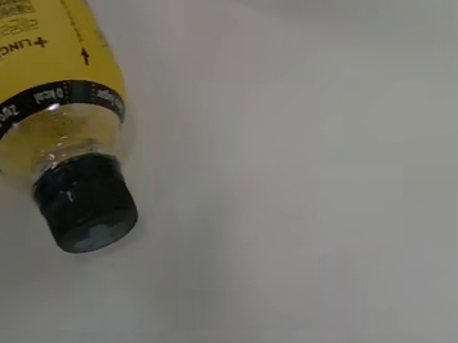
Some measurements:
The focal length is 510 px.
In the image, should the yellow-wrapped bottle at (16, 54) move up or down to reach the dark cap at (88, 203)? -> Down.
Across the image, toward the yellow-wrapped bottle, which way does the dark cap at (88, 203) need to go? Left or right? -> Left.
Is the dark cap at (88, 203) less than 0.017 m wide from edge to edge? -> No.
